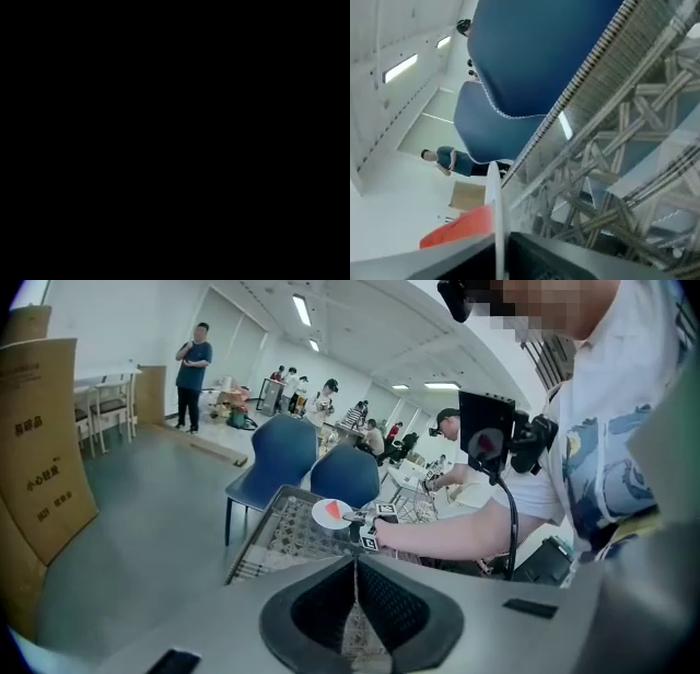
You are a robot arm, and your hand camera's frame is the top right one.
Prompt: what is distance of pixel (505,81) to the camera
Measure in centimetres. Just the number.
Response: 45.5

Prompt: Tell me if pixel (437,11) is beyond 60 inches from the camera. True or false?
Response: True

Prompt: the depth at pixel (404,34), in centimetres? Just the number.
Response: 260.3

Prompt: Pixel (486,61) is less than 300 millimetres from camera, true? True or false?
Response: False

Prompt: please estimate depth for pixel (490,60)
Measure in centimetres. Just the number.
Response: 44.1

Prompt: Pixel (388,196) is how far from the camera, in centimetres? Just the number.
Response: 243.6

